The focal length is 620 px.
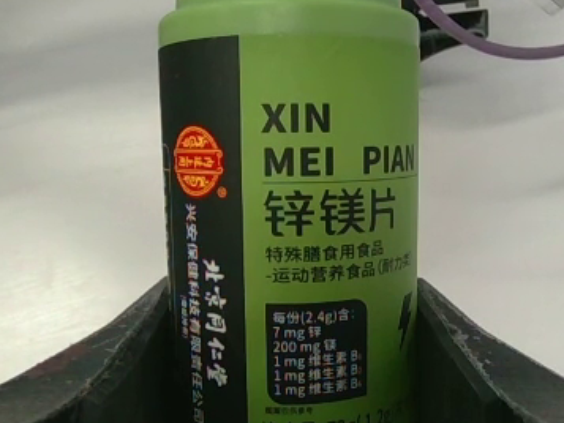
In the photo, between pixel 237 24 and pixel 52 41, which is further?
pixel 52 41

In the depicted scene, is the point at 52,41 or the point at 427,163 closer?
the point at 427,163

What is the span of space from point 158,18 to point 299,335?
530 mm

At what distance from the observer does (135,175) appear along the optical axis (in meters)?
0.486

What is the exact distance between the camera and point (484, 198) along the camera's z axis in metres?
0.471

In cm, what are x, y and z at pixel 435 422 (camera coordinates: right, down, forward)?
(2.8, 3.8, 11.1)

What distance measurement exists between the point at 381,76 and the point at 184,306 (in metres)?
0.054

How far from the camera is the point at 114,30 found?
0.572 meters

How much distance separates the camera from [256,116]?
10.1 centimetres

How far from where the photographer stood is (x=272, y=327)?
4.09 inches

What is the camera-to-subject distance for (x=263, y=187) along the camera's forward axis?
4.00 inches

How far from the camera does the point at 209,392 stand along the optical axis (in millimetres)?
109

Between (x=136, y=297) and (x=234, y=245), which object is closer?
(x=234, y=245)

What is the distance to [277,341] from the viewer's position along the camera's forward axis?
104mm

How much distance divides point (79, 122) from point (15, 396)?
1.522 feet

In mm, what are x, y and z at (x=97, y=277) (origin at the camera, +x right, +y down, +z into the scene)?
(-129, 46, 441)

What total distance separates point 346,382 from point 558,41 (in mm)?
548

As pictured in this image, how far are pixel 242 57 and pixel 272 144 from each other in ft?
0.048

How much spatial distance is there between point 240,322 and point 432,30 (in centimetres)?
36.5

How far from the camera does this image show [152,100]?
528 mm

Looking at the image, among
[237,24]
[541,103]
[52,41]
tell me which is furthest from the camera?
[52,41]

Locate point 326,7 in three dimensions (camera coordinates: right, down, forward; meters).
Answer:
(0.007, -0.033, 0.100)

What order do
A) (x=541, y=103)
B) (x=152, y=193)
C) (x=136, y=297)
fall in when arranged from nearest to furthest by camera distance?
(x=136, y=297), (x=152, y=193), (x=541, y=103)
